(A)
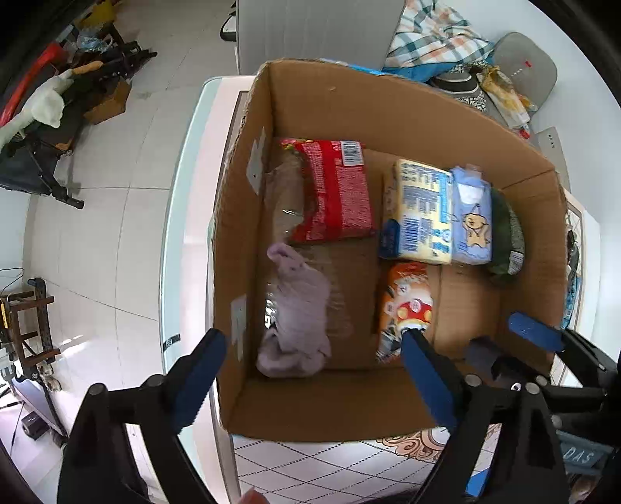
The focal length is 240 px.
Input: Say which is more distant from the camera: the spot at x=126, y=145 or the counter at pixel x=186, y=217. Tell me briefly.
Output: The spot at x=126, y=145.
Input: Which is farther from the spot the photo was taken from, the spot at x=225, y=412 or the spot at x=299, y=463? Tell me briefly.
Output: The spot at x=299, y=463 is the more distant one.
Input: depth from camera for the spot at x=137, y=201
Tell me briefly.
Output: It's about 823 mm away.
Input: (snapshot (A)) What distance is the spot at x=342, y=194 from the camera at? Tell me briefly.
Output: About 186 mm from the camera.
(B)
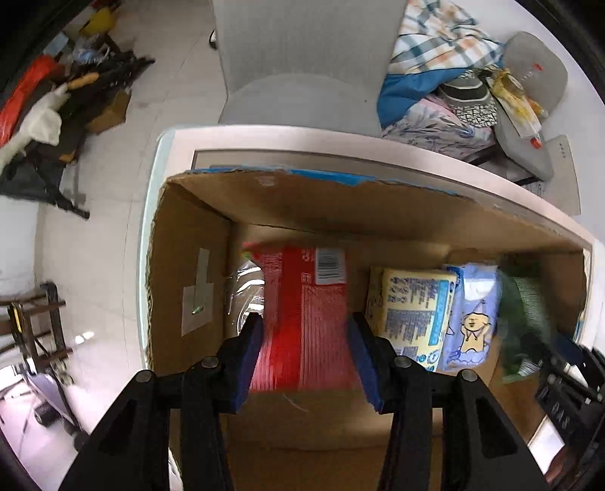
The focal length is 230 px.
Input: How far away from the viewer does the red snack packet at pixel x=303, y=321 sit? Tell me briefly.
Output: 140 mm or so.
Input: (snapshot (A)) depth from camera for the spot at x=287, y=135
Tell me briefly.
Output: It's 206 mm away.
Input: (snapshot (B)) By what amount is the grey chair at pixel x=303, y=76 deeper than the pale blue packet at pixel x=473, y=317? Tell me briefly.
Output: Looks like 271 mm.
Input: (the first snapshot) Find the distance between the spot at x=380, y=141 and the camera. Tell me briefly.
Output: It's about 202 mm away.
